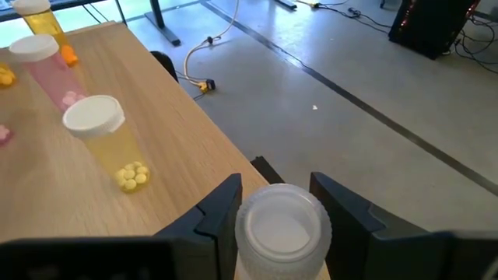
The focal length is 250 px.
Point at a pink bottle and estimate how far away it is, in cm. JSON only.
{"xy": [33, 50], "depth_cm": 16.7}
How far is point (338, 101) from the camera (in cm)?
177.8
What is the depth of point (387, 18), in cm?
263.5
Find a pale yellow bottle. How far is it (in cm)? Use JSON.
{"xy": [94, 119], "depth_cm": 12.2}
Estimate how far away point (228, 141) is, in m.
0.196
